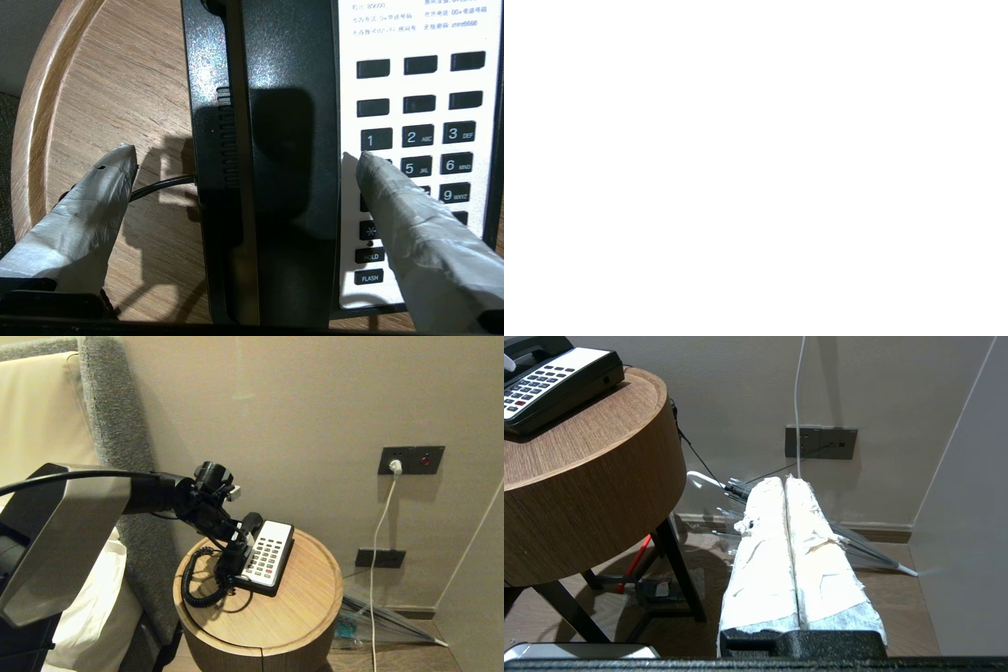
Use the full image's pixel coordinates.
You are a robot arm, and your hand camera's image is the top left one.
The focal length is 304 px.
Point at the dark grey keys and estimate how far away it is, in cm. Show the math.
Pixel: (423, 140)
Edges: (402, 137), (433, 134)
Span in pixels = sqrt((433 - 402)**2 + (137 - 134)**2) = 31 px
Real span ~ 1.6 cm
Depth = focal length * real span / span in pixels = 304 * 1.6 / 31 = 15.7 cm
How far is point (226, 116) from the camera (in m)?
0.149
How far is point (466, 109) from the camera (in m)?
0.148
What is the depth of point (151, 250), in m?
0.190
